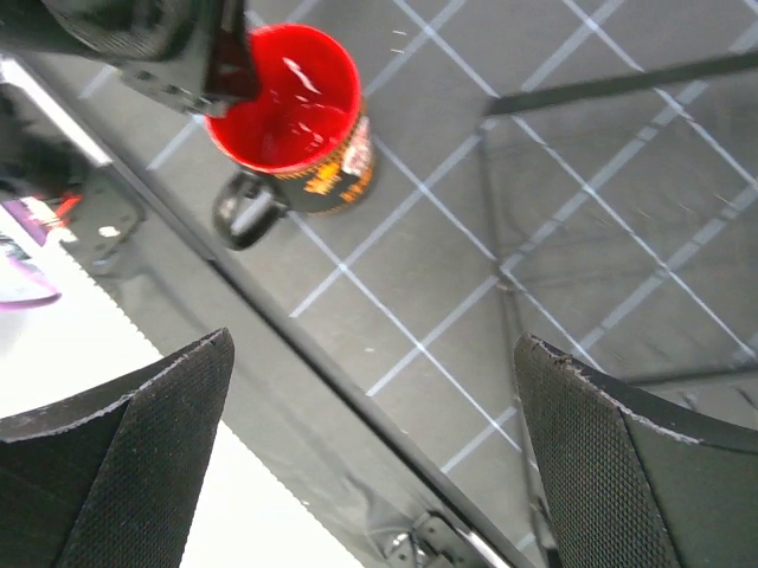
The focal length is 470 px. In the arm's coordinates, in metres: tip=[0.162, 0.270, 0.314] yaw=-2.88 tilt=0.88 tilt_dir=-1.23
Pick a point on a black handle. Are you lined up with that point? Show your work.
Black handle: at (249, 206)
Where the gripper would land, going straight down: (408, 303)
Error right in the picture ~ -0.110 m
Error up in the picture ~ 0.074 m
Picture right, in the arm's axes = (cos(yaw), sin(yaw)) = (cos(-2.88), sin(-2.88)) = (-0.966, -0.259)
Picture up, in the arm's axes = (-sin(yaw), cos(yaw)) = (0.259, -0.966)
Move = error right * picture right + error up * picture up = -0.110 * (-0.966, -0.259) + 0.074 * (0.259, -0.966) = (0.125, -0.043) m
New position = tip + move = (0.162, 0.270) + (0.125, -0.043) = (0.287, 0.227) m
Length of the move = sqrt(0.125**2 + (-0.043)**2) = 0.132 m
Lined up (within 0.02 m)? 0.132 >= 0.02, so no
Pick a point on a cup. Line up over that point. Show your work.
Cup: at (299, 141)
Where the gripper would land, going straight down: (408, 303)
Error right in the picture ~ -0.091 m
Error up in the picture ~ 0.139 m
Picture right, in the arm's axes = (cos(yaw), sin(yaw)) = (cos(-2.88), sin(-2.88)) = (-0.966, -0.259)
Picture up, in the arm's axes = (-sin(yaw), cos(yaw)) = (0.259, -0.966)
Move = error right * picture right + error up * picture up = -0.091 * (-0.966, -0.259) + 0.139 * (0.259, -0.966) = (0.124, -0.111) m
New position = tip + move = (0.162, 0.270) + (0.124, -0.111) = (0.286, 0.159) m
Length of the move = sqrt(0.124**2 + (-0.111)**2) = 0.166 m
Lined up to begin with (within 0.02 m)? 0.166 >= 0.02, so no
